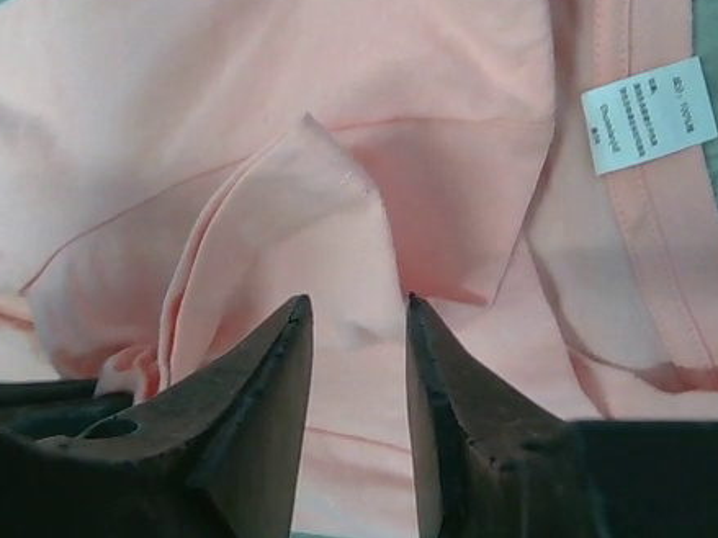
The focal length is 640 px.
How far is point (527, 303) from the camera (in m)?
0.216
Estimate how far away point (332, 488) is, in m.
0.259
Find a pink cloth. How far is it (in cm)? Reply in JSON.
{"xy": [313, 94], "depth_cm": 22.8}
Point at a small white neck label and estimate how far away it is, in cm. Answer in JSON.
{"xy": [648, 115], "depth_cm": 19.0}
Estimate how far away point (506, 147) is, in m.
0.209
